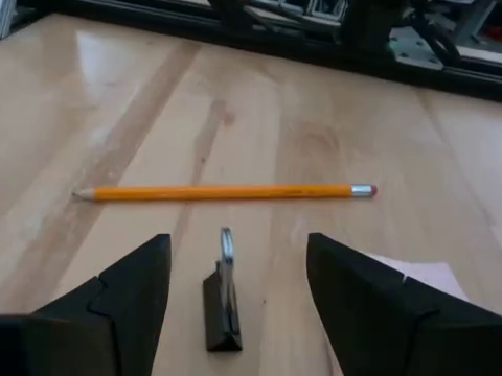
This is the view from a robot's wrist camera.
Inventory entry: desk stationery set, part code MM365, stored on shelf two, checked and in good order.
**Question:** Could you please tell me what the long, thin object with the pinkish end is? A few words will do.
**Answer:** A pencil

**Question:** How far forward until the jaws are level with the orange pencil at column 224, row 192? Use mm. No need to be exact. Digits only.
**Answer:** 93

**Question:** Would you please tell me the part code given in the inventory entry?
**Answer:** MM365

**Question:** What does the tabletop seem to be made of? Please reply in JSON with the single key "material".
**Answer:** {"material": "wood"}

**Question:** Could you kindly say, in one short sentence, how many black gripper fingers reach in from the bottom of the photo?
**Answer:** There are two black gripper fingers.

